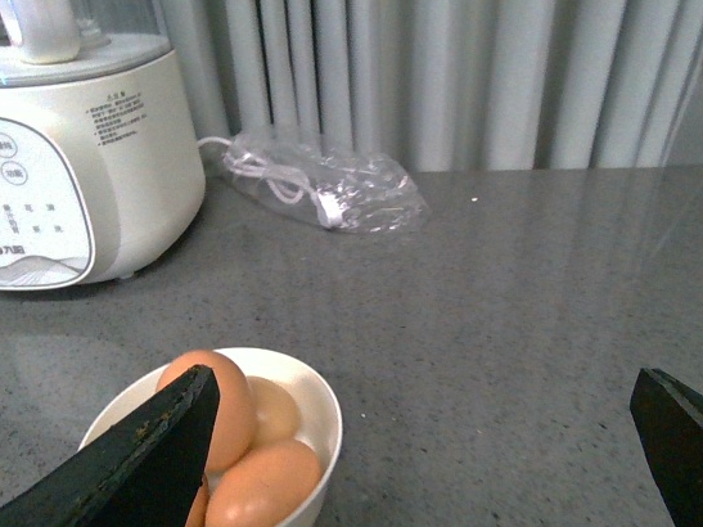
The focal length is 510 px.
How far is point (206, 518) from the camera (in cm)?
21.8
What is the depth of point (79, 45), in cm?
35.3
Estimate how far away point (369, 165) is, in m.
0.51
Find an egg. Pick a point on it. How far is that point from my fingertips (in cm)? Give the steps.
Where the fingertips would meet: at (414, 382), depth ≈ 10.0 cm
Egg: at (260, 491), depth ≈ 21.4 cm
Forward = object depth − fingertip depth = 21.4 − 10.0 = 11.4 cm
Right of the fingertips ≈ -5.6 cm
Down from the fingertips ≈ 7.2 cm
Straight-line distance = √(forward² + right² + down²) = √(11.4² + (-5.6)² + 7.2²) = 14.6 cm
